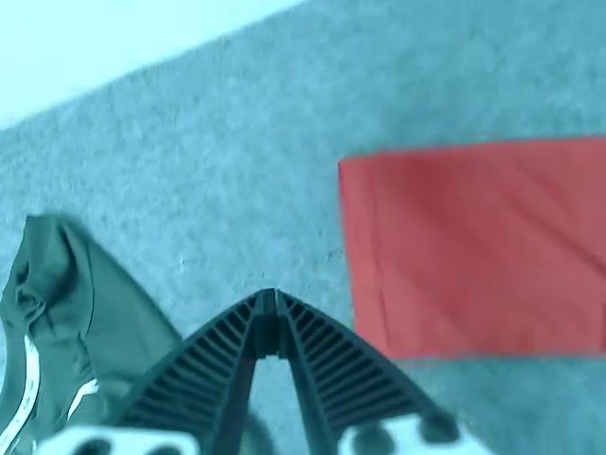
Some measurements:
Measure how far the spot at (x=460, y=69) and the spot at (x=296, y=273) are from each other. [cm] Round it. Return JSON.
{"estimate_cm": 20}
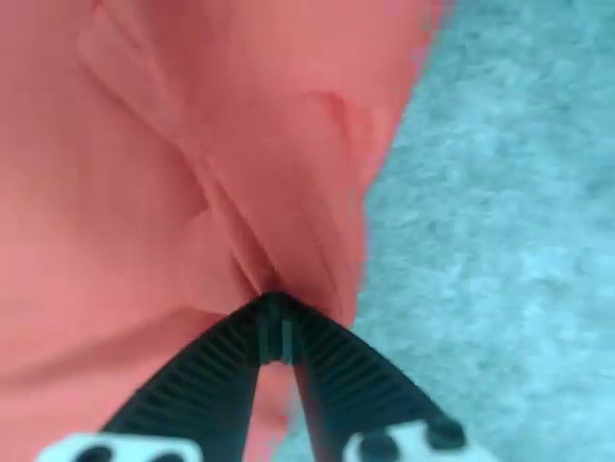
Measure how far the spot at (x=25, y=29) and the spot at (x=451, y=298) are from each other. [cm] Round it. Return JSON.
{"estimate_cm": 15}
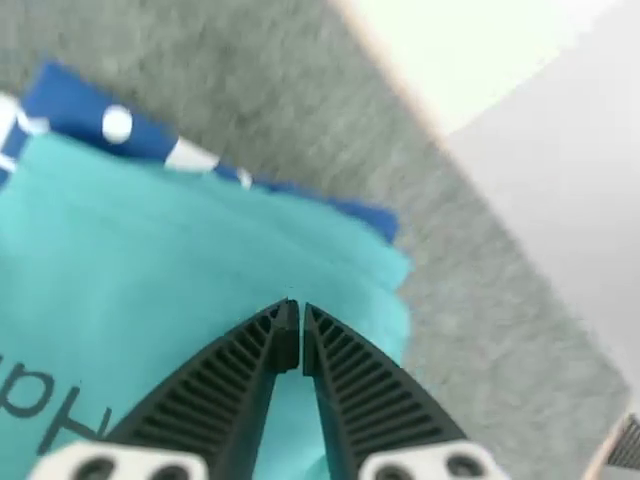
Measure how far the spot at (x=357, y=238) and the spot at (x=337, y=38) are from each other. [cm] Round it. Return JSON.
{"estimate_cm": 13}
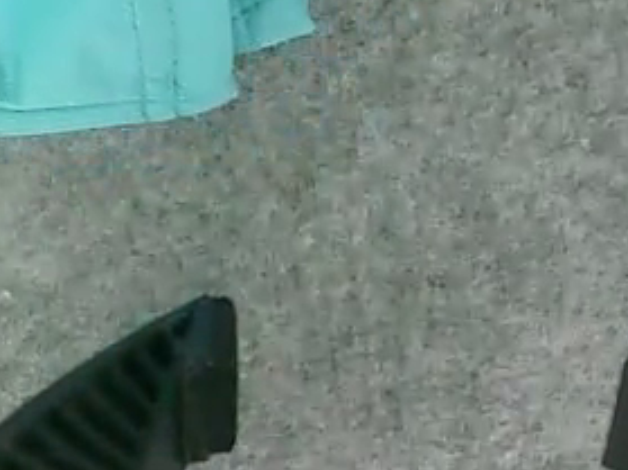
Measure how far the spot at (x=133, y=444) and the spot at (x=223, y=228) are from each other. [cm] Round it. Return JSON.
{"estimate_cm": 13}
